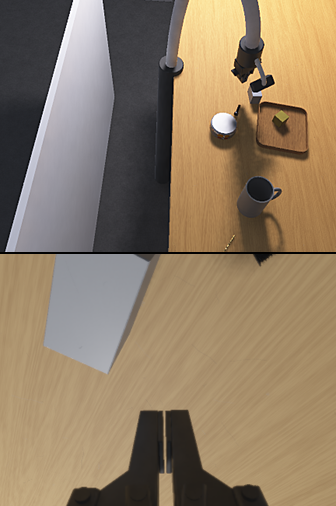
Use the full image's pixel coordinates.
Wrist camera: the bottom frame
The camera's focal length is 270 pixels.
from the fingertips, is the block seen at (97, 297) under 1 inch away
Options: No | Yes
No
